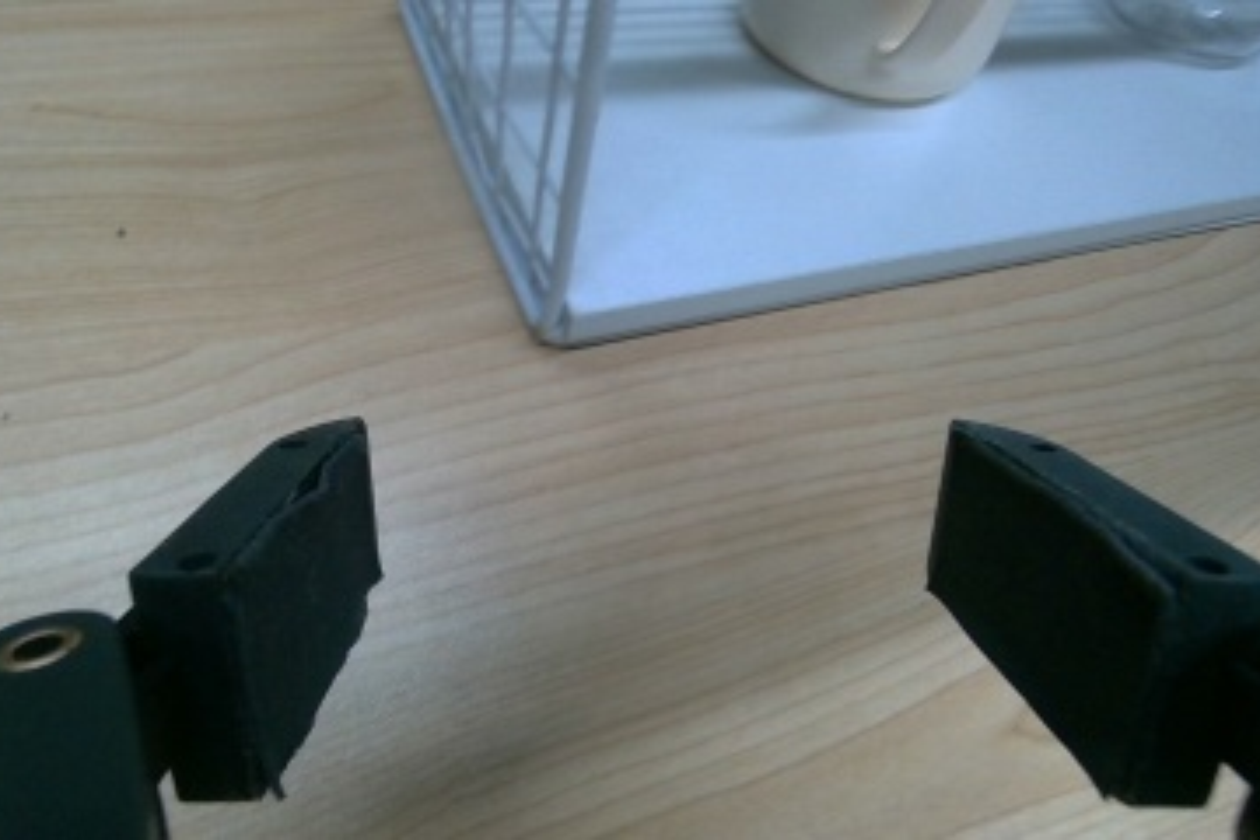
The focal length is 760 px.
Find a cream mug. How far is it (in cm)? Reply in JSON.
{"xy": [901, 50], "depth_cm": 22.0}
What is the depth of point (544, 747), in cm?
13.4
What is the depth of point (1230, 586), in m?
0.06
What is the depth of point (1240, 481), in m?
0.19
